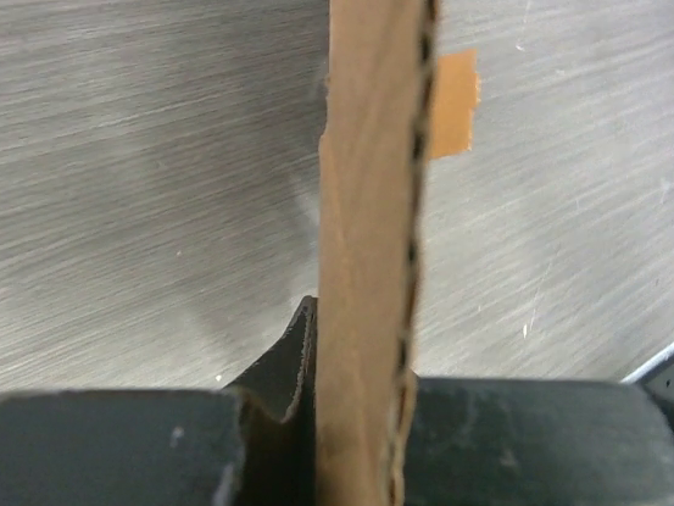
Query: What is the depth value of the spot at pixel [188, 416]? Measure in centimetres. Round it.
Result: ~3 cm.
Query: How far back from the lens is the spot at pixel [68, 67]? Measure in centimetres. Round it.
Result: ~25 cm.
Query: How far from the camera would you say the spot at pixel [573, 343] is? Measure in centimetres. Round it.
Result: ~42 cm.
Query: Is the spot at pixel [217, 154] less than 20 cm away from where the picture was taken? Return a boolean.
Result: False
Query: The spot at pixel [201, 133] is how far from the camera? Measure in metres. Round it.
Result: ~0.28 m.
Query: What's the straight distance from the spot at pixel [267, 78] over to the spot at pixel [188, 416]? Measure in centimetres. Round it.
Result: ~29 cm.
